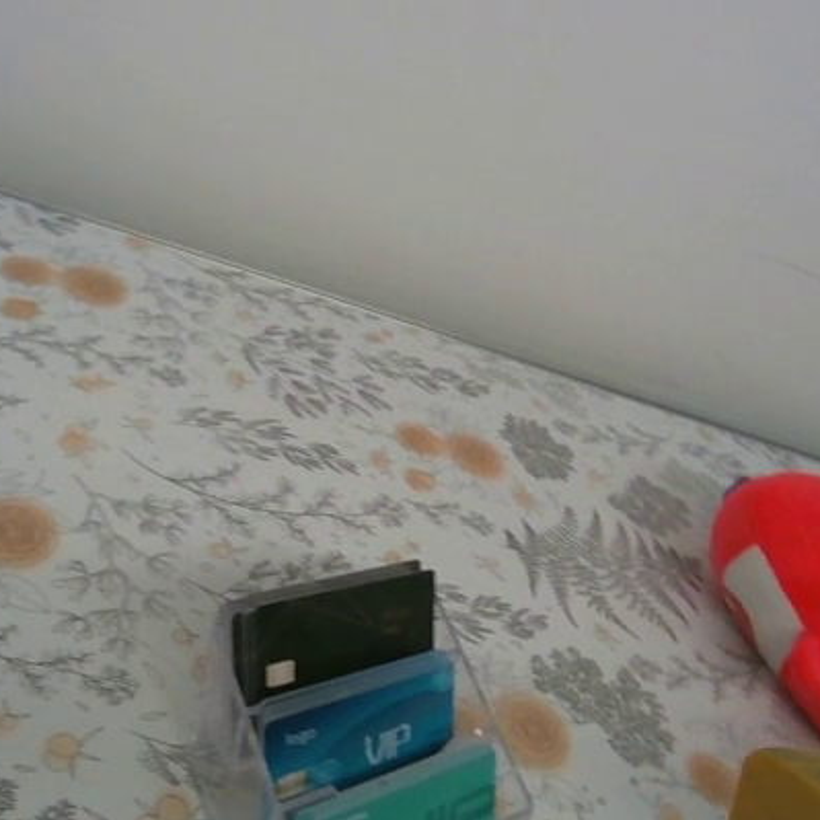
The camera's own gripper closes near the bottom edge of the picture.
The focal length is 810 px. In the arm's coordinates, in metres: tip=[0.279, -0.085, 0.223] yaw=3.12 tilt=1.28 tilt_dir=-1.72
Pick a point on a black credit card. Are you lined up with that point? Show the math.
Black credit card: pixel (315, 631)
Where the gripper would land if lowered vertically: below the picture
Gap right in the picture ≈ 0.051 m
Gap up in the picture ≈ 0.140 m
Picture right, in the arm's axes = (cos(yaw), sin(yaw)) = (cos(3.12), sin(3.12)) = (-1.000, 0.022)
Picture up, in the arm's axes = (-sin(yaw), cos(yaw)) = (-0.022, -1.000)
Move = gap right * picture right + gap up * picture up = 0.051 * (-1.000, 0.022) + 0.140 * (-0.022, -1.000) = (-0.054, -0.139) m
Target = tip + move = (0.279, -0.085) + (-0.054, -0.139) = (0.225, -0.224) m
Distance to move = sqrt((-0.054)^2 + (-0.139)^2) = 0.149 m
Lined up (within 0.02 m)? 0.149 >= 0.02, so no
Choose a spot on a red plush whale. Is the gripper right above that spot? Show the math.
Red plush whale: pixel (808, 555)
Where the gripper would land if lowered vertically: below the picture
Gap right in the picture ≈ 0.336 m
Gap up in the picture ≈ 0.254 m
Picture right, in the arm's axes = (cos(yaw), sin(yaw)) = (cos(3.12), sin(3.12)) = (-1.000, 0.022)
Picture up, in the arm's axes = (-sin(yaw), cos(yaw)) = (-0.022, -1.000)
Move = gap right * picture right + gap up * picture up = 0.336 * (-1.000, 0.022) + 0.254 * (-0.022, -1.000) = (-0.342, -0.247) m
Target = tip + move = (0.279, -0.085) + (-0.342, -0.247) = (-0.063, -0.332) m
Distance to move = sqrt((-0.342)^2 + (-0.247)^2) = 0.422 m
Lined up (within 0.02 m)? 0.422 >= 0.02, so no
